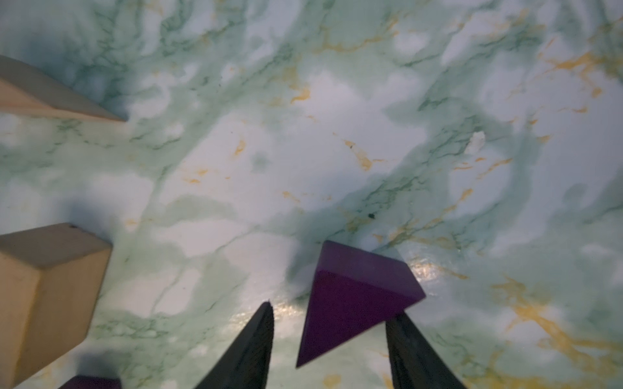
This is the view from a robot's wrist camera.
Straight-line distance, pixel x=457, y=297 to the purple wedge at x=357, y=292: 6.4 cm.
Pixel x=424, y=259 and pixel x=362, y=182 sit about 4.7 cm from each other.
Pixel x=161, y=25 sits 10.6 cm from the camera.
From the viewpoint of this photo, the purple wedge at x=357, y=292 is 7.8 cm away.
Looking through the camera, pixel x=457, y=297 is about 10.8 cm away.
